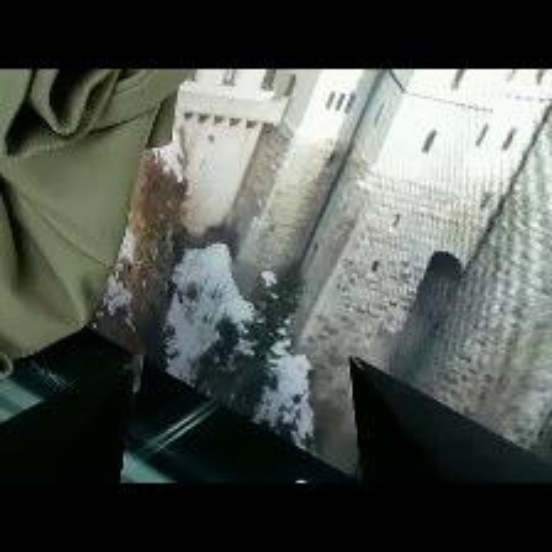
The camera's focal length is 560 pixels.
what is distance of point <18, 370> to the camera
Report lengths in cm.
40.2 cm
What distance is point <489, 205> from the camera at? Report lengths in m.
0.268 m
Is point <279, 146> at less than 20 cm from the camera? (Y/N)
N
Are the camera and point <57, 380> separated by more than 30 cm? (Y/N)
Y
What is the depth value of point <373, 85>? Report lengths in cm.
28.9 cm
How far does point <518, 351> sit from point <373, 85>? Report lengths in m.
0.150 m
